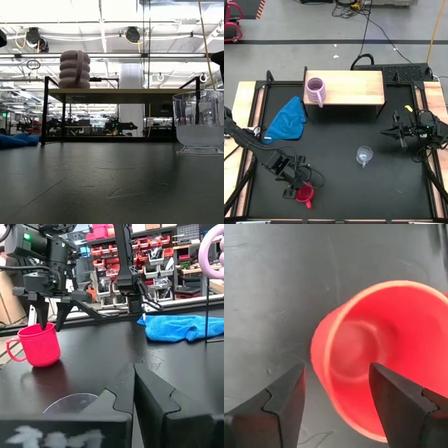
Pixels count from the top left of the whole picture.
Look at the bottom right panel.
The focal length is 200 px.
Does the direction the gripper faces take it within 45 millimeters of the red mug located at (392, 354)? no
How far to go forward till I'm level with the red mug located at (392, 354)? 6.8 centimeters
